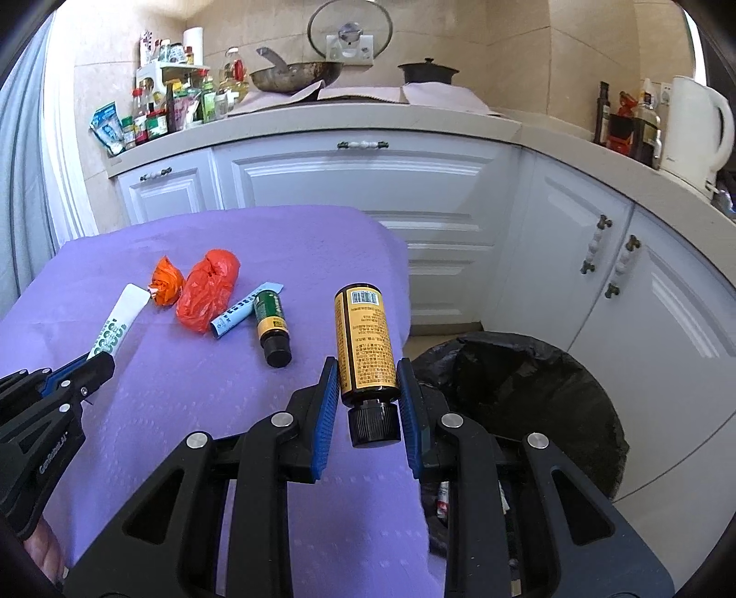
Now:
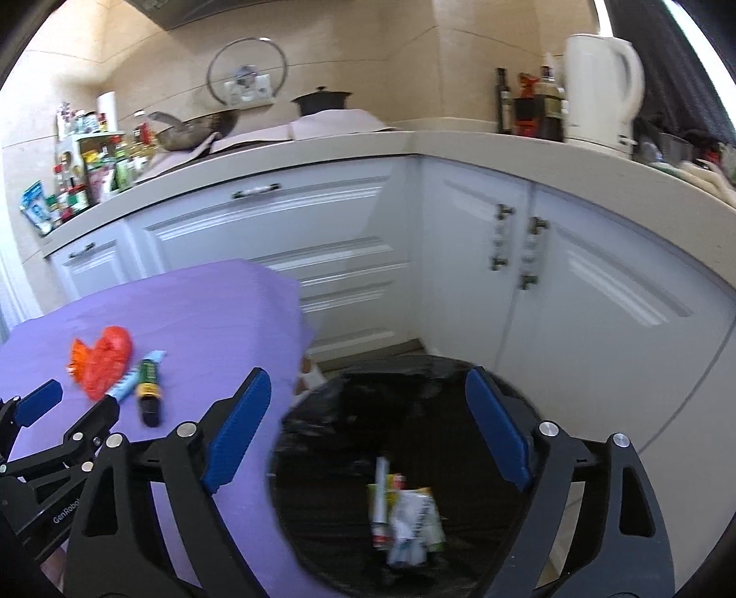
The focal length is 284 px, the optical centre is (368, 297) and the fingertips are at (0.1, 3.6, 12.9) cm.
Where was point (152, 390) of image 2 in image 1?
[280, 325]
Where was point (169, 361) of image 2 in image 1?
[286, 297]
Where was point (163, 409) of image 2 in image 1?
[290, 348]
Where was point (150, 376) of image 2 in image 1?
[277, 308]
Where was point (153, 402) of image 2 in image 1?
[281, 338]
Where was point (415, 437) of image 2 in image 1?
[499, 413]
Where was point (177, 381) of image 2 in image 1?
[299, 320]
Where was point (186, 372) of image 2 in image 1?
[308, 312]
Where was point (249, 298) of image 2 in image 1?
[375, 247]
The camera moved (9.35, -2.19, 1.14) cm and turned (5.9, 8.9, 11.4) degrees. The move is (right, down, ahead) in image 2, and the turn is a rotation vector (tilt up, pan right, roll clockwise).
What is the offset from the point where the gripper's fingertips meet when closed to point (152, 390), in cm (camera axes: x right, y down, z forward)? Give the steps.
In image 1: (280, 325)
Lens distortion: too large to triangulate
Estimated depth ≈ 17.8 cm
Right of the camera ≈ -18.3 cm
Down from the camera ≈ 7.9 cm
From the fingertips = (right, down, depth) − fingertips = (-18.3, 7.9, 17.8) − (0.1, 3.6, 12.9) = (-18.4, 4.3, 4.9) cm
Between the fingers? no
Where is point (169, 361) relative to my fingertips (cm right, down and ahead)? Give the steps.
In image 1: (286, 297)
Lens distortion: too large to triangulate
Estimated depth ≈ 23.1 cm
Right of the camera ≈ -20.3 cm
Down from the camera ≈ 6.5 cm
From the fingertips = (right, down, depth) − fingertips = (-20.3, 6.5, 23.1) − (0.1, 3.6, 12.9) = (-20.4, 2.9, 10.2) cm
Between the fingers? no
